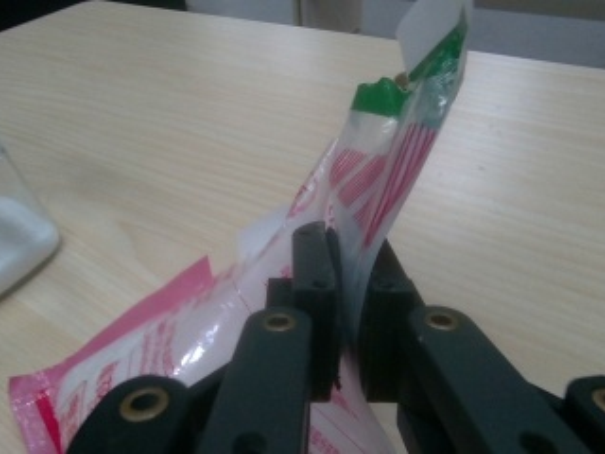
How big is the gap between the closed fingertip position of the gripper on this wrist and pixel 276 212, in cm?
14.3

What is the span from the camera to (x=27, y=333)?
0.205 meters

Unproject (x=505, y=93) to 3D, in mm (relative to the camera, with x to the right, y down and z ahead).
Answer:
(168, -111, 341)

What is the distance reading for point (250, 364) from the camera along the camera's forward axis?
0.057 meters

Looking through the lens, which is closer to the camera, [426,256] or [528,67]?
[426,256]

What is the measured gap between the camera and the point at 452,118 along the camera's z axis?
319 mm

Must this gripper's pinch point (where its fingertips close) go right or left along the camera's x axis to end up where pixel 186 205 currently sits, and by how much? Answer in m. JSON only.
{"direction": "left", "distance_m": 0.083}

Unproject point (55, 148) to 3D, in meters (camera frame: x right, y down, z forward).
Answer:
(-0.199, -0.063, 0.326)

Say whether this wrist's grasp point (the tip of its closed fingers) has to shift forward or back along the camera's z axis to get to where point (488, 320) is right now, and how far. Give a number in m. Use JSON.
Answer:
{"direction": "forward", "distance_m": 0.082}

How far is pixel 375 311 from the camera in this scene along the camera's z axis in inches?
2.94

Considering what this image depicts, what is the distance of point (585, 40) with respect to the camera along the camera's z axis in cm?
178.2

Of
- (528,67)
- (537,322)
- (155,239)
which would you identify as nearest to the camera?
(537,322)

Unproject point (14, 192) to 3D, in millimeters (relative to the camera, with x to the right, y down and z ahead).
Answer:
(-151, -18, 211)

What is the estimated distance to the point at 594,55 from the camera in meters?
1.790

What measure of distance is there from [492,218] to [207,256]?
0.167 meters

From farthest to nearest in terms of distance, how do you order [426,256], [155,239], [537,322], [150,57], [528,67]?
[150,57] → [528,67] → [155,239] → [426,256] → [537,322]

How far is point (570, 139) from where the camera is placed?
0.291m

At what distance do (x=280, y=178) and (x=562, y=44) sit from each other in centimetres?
209.4

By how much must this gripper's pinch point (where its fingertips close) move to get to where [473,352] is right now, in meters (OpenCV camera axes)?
(0.018, 0.012, -0.052)

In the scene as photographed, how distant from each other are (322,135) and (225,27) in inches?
10.73

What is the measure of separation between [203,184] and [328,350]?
0.226 metres

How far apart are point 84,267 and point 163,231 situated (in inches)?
1.91

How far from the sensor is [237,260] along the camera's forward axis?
0.228 meters

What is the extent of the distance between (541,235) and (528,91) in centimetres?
17.0

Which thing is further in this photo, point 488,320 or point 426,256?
point 426,256

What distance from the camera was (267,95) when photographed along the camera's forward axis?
0.366 meters

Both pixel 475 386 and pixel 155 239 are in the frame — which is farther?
pixel 155 239
